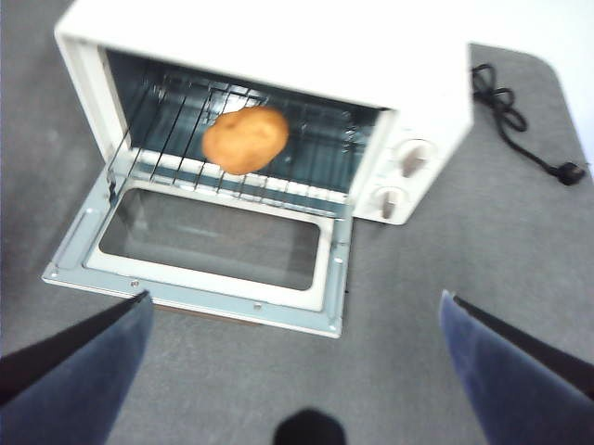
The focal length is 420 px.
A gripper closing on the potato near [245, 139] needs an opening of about 0.062m.
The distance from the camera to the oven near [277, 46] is 0.367m.
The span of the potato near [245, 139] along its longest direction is 0.090m.
